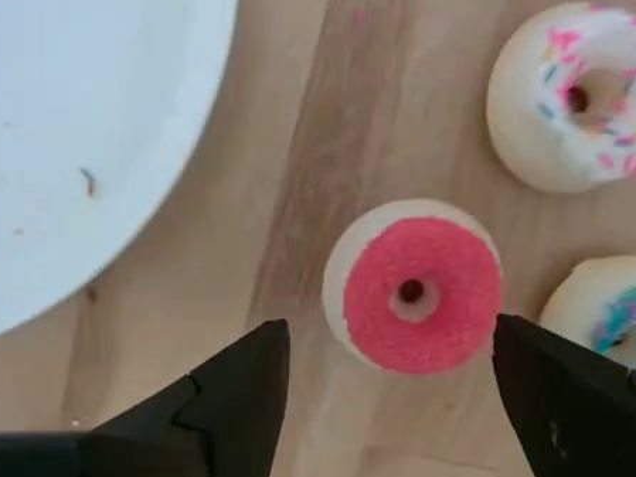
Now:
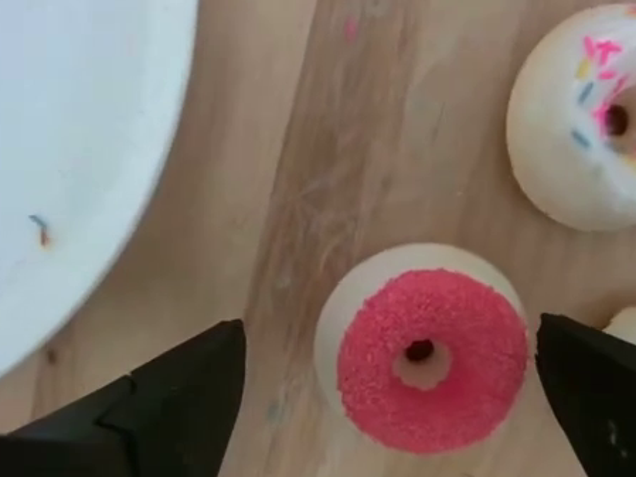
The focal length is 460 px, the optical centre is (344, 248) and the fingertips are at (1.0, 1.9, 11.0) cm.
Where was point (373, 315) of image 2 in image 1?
[374, 254]
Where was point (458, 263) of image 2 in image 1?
[445, 214]
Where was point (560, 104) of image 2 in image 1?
[529, 82]
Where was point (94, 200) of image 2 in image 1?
[138, 156]
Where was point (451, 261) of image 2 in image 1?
[440, 211]
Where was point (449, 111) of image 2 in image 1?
[439, 89]
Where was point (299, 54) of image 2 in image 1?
[314, 38]
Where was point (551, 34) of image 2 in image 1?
[524, 26]
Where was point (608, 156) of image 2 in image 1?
[569, 127]
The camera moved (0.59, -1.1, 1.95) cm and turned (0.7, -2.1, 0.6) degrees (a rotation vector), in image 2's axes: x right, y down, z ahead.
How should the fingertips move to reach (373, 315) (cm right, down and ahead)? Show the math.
Match in image 1: (374, 254)
Lens distortion: small
With the camera's turn undone = (374, 254) rotated by (-0.7, 2.1, -0.6) degrees = (391, 259)
Shift in y = 259 - 315 = -56 px
Pixels from centre = 259 - 248 = 11 px
Depth = (focal length × move down - pixels from centre × move ahead) / shift = (460 × (-1.1) - 11 × 1.95) / (-56) = (-506 - 21.45) / (-56) = -527.45 / (-56) = 9.4 cm
Right of the camera = (x - centre x) × depth / focal length = (373 - 344) × 9.4 / 460 = 0.6 cm
Down from the camera = (y - centre y) × depth / focal length = (315 - 248) × 9.4 / 460 = 1.4 cm
Offset = (right, down, depth) - fingertips = (0.6, 1.4, 9.4) - (1.0, 1.9, 11.0) = (-0.4, -0.5, -1.6) cm
If I closed now, would that point be between the fingertips? maybe
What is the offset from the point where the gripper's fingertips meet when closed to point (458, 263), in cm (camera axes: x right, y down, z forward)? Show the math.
Match in image 1: (445, 214)
Lens distortion: small
With the camera's turn undone = (445, 214) rotated by (-0.7, 2.1, -0.6) degrees = (462, 218)
Shift in y = 218 - 263 = -45 px
Pixels from centre = 218 - 248 = -30 px
Depth = (focal length × move down - pixels from centre × move ahead) / shift = (460 × (-1.1) - (-30) × 1.95) / (-45) = (-506 - (-58.5)) / (-45) = -447.5 / (-45) = 9.9 cm
Right of the camera = (x - centre x) × depth / focal length = (458 - 344) × 9.9 / 460 = 2.5 cm
Down from the camera = (y - centre y) × depth / focal length = (263 - 248) × 9.9 / 460 = 0.3 cm
Offset = (right, down, depth) - fingertips = (2.5, 0.3, 9.9) - (1.0, 1.9, 11.0) = (1.5, -1.6, -1.1) cm
If I closed now, would that point be between the fingertips? maybe
